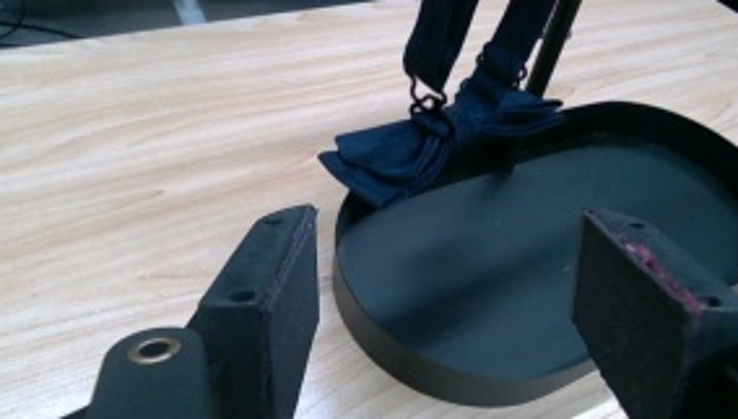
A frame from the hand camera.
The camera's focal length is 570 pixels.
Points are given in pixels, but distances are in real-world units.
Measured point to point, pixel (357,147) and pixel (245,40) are 0.26 m apart.
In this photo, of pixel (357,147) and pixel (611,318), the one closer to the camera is pixel (611,318).
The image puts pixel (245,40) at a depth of 0.45 m.
